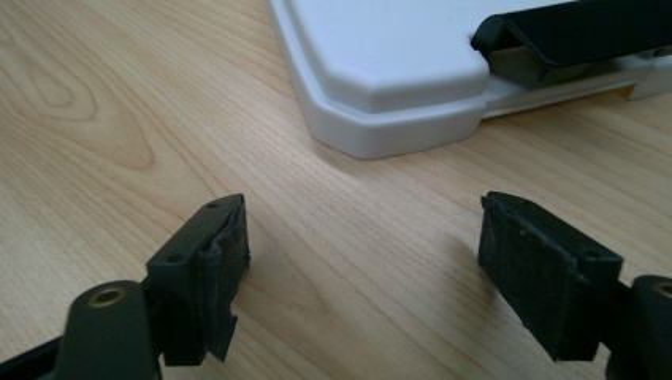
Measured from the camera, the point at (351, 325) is 9.7 cm away.
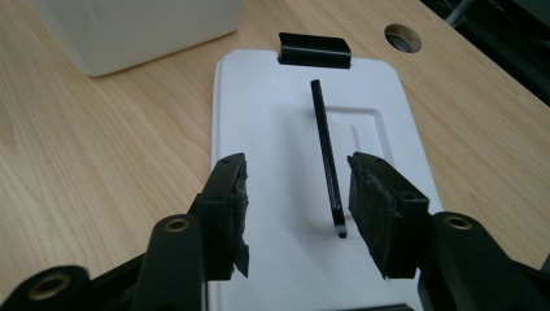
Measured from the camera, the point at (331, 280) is 18.2 cm away.
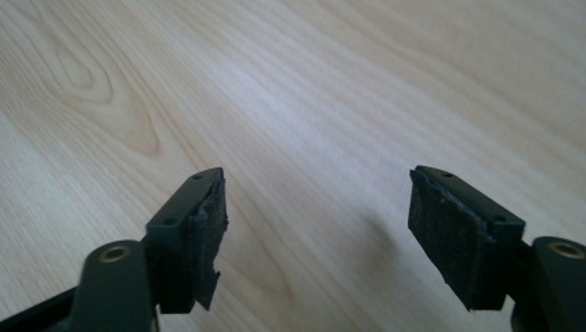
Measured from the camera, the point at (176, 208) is 7.0 cm away.
